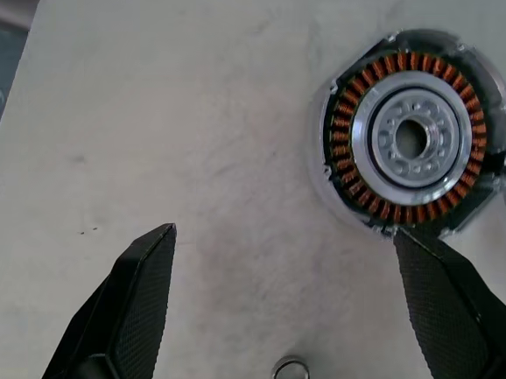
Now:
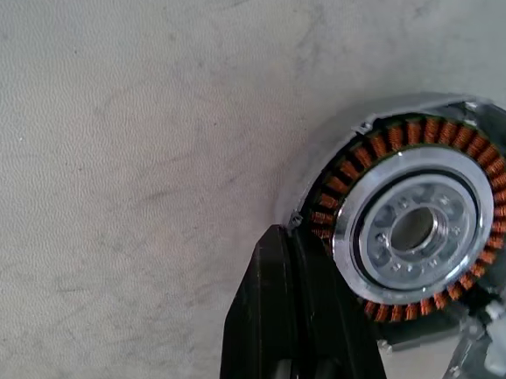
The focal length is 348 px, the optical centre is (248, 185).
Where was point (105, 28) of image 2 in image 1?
[175, 49]
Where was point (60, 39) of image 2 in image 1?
[150, 61]
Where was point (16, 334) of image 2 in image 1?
hidden
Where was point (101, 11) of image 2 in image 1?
[172, 39]
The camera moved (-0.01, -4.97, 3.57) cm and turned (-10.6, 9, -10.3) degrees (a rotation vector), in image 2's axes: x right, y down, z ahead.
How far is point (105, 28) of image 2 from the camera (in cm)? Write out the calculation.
In image 1: (175, 49)
Lens distortion: small
Without the rotation = (175, 49) rotated by (10.6, -9, 10.3) degrees = (141, -59)
Disparity in y = -59 − 28 = -87 px
Pixels from centre = -59 − 185 = -244 px
Depth = (focal length × move down − pixels from centre × move ahead) / disparity = (348 × (-4.97) − (-244) × 3.57) / (-87) = (-1729.56 − (-871.08)) / (-87) = -858.48 / (-87) = 9.9 cm
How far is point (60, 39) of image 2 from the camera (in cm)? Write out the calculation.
In image 1: (150, 61)
Lens distortion: small
Without the rotation = (150, 61) rotated by (10.6, -9, 10.3) degrees = (109, -52)
Disparity in y = -52 − 39 = -91 px
Pixels from centre = -52 − 185 = -237 px
Depth = (focal length × move down − pixels from centre × move ahead) / disparity = (348 × (-4.97) − (-237) × 3.57) / (-91) = (-1729.56 − (-846.09)) / (-91) = -883.47 / (-91) = 9.7 cm
